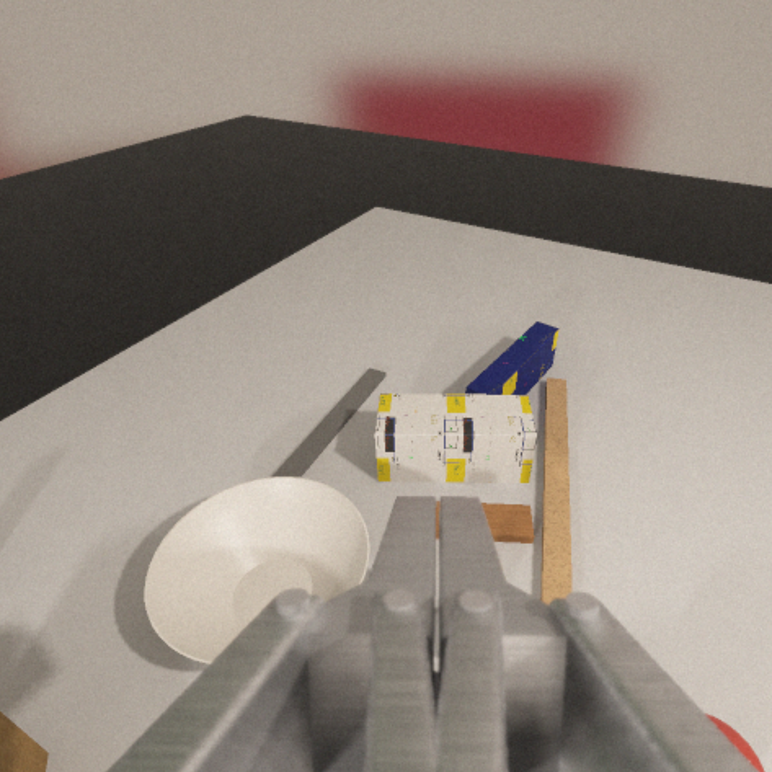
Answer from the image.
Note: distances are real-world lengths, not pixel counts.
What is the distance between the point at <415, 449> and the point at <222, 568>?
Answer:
0.181 meters
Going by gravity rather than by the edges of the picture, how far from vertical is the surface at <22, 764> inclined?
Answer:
0°
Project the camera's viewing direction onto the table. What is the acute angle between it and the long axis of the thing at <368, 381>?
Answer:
29°
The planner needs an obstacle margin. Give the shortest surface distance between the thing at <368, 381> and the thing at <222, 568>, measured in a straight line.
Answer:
0.038 meters
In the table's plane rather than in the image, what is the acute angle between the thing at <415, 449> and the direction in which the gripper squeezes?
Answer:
1°
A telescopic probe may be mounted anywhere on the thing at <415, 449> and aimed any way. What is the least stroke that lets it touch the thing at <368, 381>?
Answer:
0.047 meters
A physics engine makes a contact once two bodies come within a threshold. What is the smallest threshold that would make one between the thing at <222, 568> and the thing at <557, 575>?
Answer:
0.133 meters
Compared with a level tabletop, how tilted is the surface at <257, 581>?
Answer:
0°
